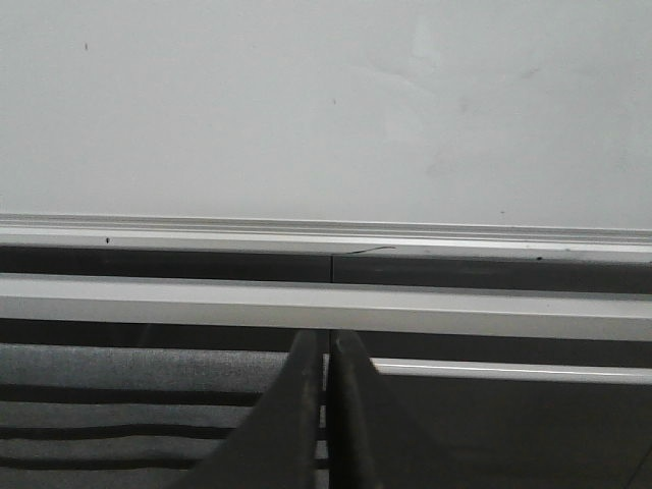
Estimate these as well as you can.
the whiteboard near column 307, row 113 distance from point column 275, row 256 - 7.9 cm.
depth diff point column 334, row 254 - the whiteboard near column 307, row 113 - 4.3 cm.
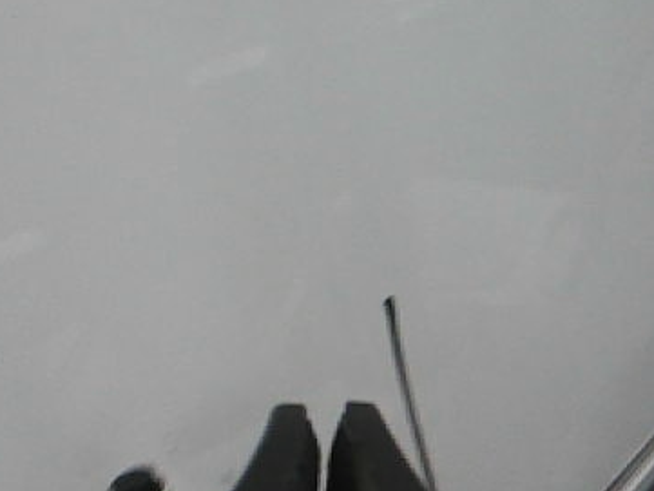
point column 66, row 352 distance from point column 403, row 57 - 16.1 cm.
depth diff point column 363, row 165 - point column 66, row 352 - 6.8 cm.
